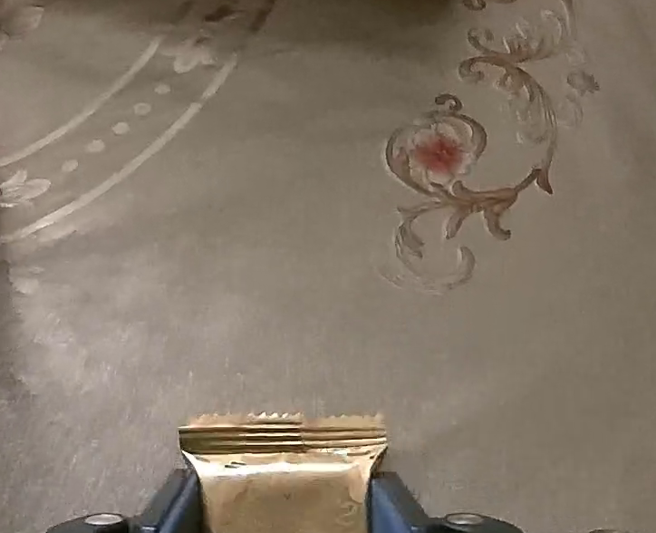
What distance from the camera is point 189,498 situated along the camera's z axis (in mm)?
117

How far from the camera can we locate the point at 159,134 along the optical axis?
208 millimetres

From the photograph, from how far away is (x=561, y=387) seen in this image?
17.4cm

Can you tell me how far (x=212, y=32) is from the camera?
0.758 feet

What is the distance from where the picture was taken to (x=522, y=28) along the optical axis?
0.24m

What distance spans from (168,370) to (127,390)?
0.01m

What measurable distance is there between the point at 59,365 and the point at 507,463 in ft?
0.40

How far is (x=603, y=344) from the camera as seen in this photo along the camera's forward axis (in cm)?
18.0

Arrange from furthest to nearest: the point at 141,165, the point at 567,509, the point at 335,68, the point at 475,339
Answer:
the point at 335,68
the point at 141,165
the point at 475,339
the point at 567,509

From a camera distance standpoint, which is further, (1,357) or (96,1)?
(96,1)

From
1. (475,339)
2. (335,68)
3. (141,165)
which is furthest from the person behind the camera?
(335,68)

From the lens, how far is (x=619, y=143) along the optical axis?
214 mm

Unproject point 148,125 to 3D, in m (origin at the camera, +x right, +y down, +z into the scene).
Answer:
(-0.057, -0.046, 0.209)

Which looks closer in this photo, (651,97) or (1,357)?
(1,357)

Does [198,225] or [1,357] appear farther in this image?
[198,225]

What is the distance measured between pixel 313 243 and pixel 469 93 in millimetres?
79

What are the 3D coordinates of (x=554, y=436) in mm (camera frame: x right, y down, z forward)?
(60, 43, 167)

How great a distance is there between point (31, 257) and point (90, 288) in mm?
23

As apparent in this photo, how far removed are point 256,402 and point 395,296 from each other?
0.156 feet

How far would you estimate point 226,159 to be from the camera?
20.4 centimetres

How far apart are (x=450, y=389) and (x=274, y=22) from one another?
0.474ft

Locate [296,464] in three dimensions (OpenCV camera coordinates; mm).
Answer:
(-6, 40, 132)

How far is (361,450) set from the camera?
0.457 ft
